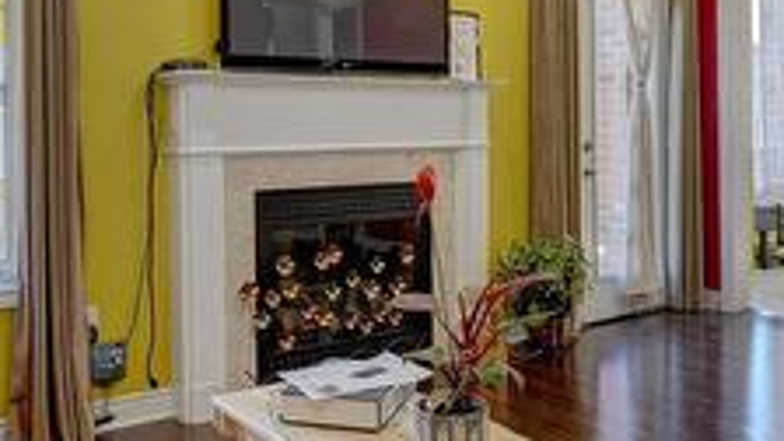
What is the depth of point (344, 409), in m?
1.901
